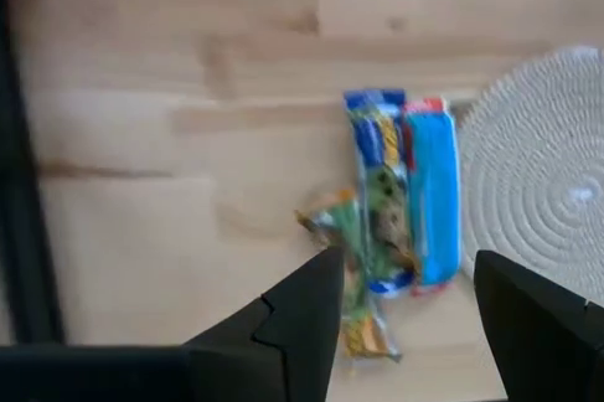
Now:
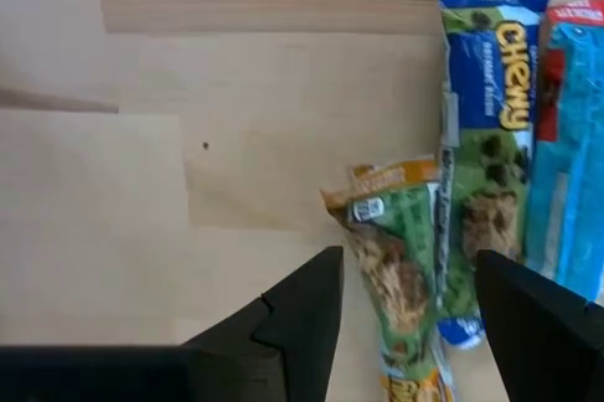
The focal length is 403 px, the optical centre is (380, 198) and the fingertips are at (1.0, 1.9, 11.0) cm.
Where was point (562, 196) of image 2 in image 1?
[423, 200]
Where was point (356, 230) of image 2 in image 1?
[314, 230]
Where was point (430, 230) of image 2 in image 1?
[358, 226]
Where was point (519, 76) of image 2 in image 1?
[391, 140]
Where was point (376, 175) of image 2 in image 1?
[324, 199]
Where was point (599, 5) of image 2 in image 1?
[429, 101]
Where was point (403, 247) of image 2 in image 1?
[343, 238]
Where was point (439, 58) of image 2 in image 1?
[348, 134]
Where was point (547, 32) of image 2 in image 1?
[403, 117]
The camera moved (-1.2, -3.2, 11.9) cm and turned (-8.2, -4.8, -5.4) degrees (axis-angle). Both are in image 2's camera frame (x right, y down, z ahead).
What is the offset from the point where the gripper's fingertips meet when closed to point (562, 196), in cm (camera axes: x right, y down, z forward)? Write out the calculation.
In image 1: (423, 200)
Lens distortion: small
Without the rotation = (423, 200) rotated by (8.2, 4.8, 5.4) degrees = (460, 147)
Disparity in x = 460 - 562 = -102 px
Pixels from centre = 460 - 380 = 80 px
Depth = (focal length · move right - pixels from centre · move ahead) / disparity = (403 · (-1.2) - 80 · 11.9) / (-102) = (-483.6 - 952) / (-102) = -1435.6 / (-102) = 14.1 cm
Right of the camera = (x - centre x) · depth / focal length = (562 - 380) · 14.1 / 403 = 6.4 cm
Down from the camera = (y - centre y) · depth / focal length = (196 - 198) · 14.1 / 403 = -0.1 cm
From the fingertips = (right, down, depth) - fingertips = (6.4, -0.1, 14.1) - (1.0, 1.9, 11.0) = (5.4, -2.0, 3.1) cm
Would closing now pinch that exact spot? no
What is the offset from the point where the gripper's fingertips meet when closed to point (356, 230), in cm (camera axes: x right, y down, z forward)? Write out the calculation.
In image 1: (314, 230)
Lens distortion: small
Without the rotation = (314, 230) rotated by (8.2, 4.8, 5.4) degrees = (348, 168)
Disparity in y = 168 - 230 = -62 px
Pixels from centre = 168 - 198 = -30 px
Depth = (focal length · move down - pixels from centre · move ahead) / disparity = (403 · (-3.2) - (-30) · 11.9) / (-62) = (-1289.6 - (-357)) / (-62) = -932.6 / (-62) = 15.0 cm
Right of the camera = (x - centre x) · depth / focal length = (356 - 380) · 15.0 / 403 = -0.9 cm
Down from the camera = (y - centre y) · depth / focal length = (230 - 198) · 15.0 / 403 = 1.2 cm
From the fingertips = (right, down, depth) - fingertips = (-0.9, 1.2, 15.0) - (1.0, 1.9, 11.0) = (-1.9, -0.7, 4.0) cm
Would closing now pinch that exact spot? no
